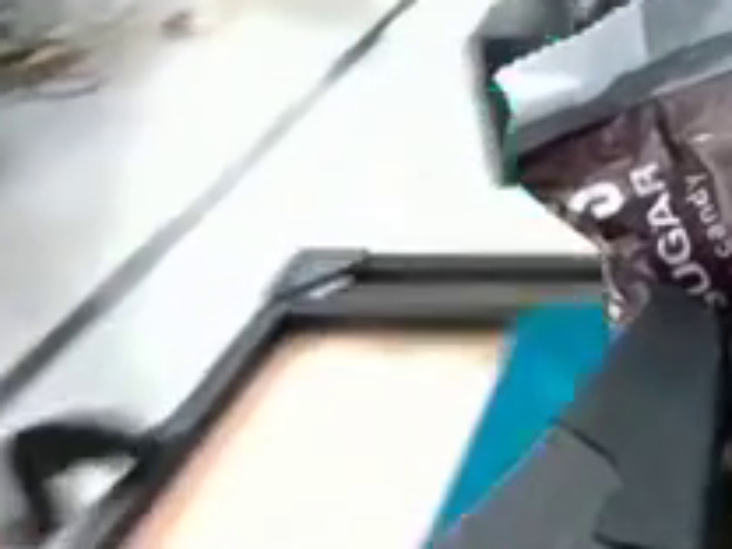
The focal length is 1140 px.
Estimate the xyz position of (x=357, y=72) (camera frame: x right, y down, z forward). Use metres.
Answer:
(-0.021, -0.647, 3.702)

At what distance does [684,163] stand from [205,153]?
10.932 ft

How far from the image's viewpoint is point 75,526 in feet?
2.151

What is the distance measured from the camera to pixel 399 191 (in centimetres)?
291.4

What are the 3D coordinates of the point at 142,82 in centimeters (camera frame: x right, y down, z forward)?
(-71.5, -64.4, 399.5)

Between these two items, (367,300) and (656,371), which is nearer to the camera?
(656,371)

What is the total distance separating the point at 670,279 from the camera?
100 mm

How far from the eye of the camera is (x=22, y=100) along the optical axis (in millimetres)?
4076

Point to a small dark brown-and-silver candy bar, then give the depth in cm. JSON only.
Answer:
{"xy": [673, 170], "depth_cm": 10.2}

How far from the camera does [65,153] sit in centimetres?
360.4

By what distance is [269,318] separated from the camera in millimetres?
782

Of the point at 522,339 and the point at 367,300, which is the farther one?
the point at 367,300

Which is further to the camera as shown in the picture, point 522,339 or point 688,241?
point 522,339

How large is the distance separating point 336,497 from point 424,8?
3.618 meters

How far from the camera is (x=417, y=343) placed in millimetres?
748

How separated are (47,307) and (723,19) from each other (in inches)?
109.80

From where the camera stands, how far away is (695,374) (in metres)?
0.081

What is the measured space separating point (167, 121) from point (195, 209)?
683 mm
